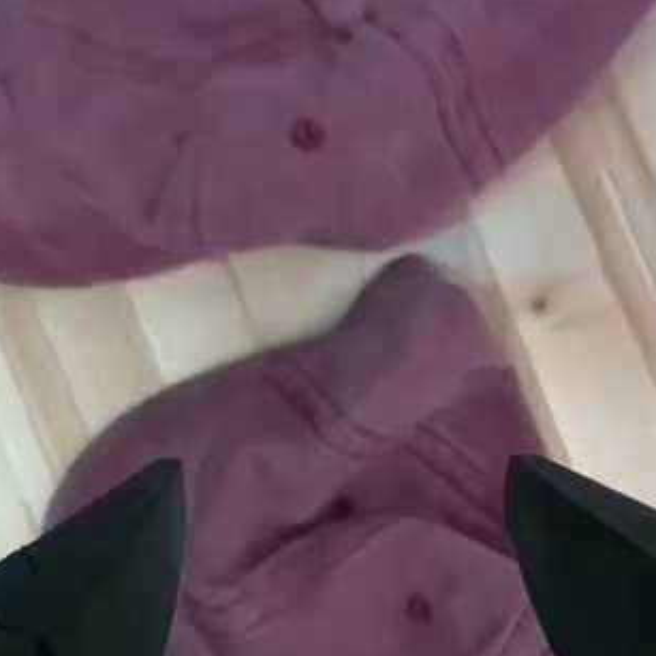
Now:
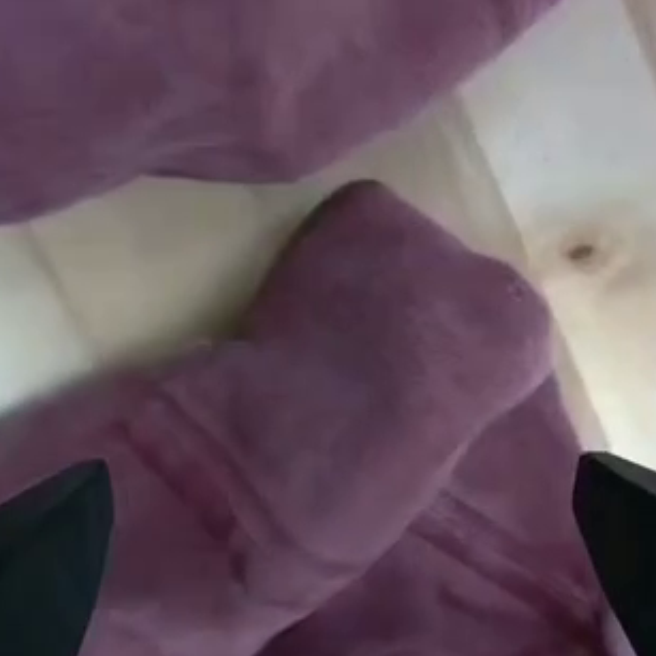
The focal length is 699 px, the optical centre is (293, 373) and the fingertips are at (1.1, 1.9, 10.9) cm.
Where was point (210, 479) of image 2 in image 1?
[310, 393]
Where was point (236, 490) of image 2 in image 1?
[320, 397]
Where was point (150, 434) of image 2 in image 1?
[280, 377]
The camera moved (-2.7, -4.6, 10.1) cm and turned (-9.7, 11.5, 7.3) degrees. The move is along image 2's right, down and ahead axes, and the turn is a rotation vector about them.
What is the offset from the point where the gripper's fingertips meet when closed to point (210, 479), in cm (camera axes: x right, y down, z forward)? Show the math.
In image 1: (310, 393)
Lens distortion: small
Without the rotation = (310, 393) rotated by (9.7, -11.5, -7.3) degrees = (163, 280)
Shift in y = 280 − 479 = -199 px
Pixels from centre = 280 − 373 = -93 px
Depth = (focal length × move down − pixels from centre × move ahead) ÷ shift = (699 × (-4.6) − (-93) × 10.1) ÷ (-199) = (-3215.4 − (-939.3)) ÷ (-199) = -2276.1 ÷ (-199) = 11.4 cm
Right of the camera = (x − centre x) × depth ÷ focal length = (210 − 293) × 11.4 ÷ 699 = -1.4 cm
Down from the camera = (y − centre y) × depth ÷ focal length = (479 − 373) × 11.4 ÷ 699 = 1.7 cm
From the fingertips = (right, down, depth) − fingertips = (-1.4, 1.7, 11.4) − (1.1, 1.9, 10.9) = (-2.5, -0.2, 0.5) cm
Would the fingertips close on that exact spot? maybe
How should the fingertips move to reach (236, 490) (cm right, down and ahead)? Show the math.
In image 1: (320, 397)
Lens distortion: small
Without the rotation = (320, 397) rotated by (9.7, -11.5, -7.3) degrees = (174, 283)
Shift in y = 283 − 490 = -207 px
Pixels from centre = 283 − 373 = -90 px
Depth = (focal length × move down − pixels from centre × move ahead) ÷ shift = (699 × (-4.6) − (-90) × 10.1) ÷ (-207) = (-3215.4 − (-909)) ÷ (-207) = -2306.4 ÷ (-207) = 11.1 cm
Right of the camera = (x − centre x) × depth ÷ focal length = (236 − 293) × 11.1 ÷ 699 = -0.9 cm
Down from the camera = (y − centre y) × depth ÷ focal length = (490 − 373) × 11.1 ÷ 699 = 1.9 cm
From the fingertips = (right, down, depth) − fingertips = (-0.9, 1.9, 11.1) − (1.1, 1.9, 10.9) = (-2.0, 0.0, 0.2) cm
Would the fingertips close on that exact spot? yes
